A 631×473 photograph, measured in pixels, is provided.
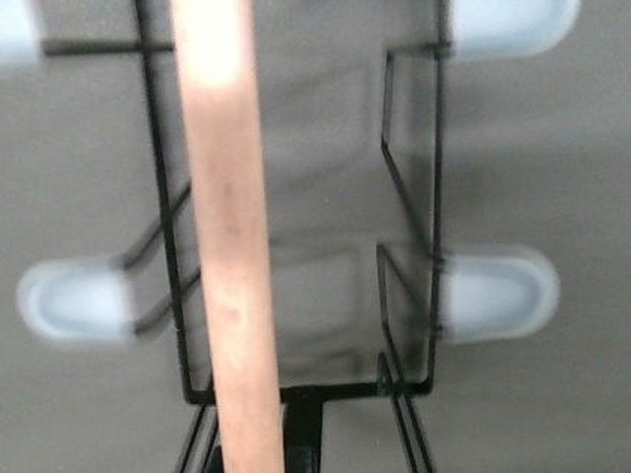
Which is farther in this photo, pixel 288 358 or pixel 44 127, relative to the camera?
pixel 288 358

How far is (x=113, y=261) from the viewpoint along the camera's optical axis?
0.981ft

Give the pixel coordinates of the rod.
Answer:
(221, 192)

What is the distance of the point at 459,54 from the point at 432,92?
0.064 ft

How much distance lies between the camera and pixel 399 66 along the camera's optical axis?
0.27m

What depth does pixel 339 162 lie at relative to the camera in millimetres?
283

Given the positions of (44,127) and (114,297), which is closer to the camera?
(44,127)

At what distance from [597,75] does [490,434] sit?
7.64 inches

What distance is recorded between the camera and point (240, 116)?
0.10 meters

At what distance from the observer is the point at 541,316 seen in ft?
0.99

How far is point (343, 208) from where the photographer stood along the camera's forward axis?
0.948ft

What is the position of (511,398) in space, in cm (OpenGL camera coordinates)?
(10.8, -9.0, -31.6)

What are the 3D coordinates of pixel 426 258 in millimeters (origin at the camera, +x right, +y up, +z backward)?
(56, -11, -295)

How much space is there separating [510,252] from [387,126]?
8.9cm

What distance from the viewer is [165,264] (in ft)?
0.98

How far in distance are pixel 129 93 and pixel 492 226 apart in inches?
7.31

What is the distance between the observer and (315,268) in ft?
0.98
